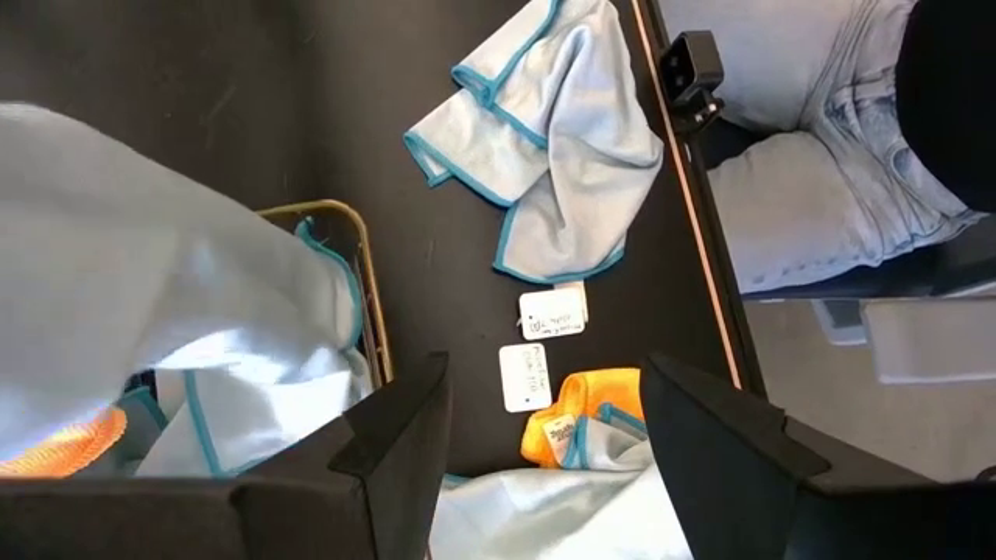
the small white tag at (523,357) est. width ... 3.3 centimetres
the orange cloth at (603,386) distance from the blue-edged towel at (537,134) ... 20.3 centimetres
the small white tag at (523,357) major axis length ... 5.0 centimetres
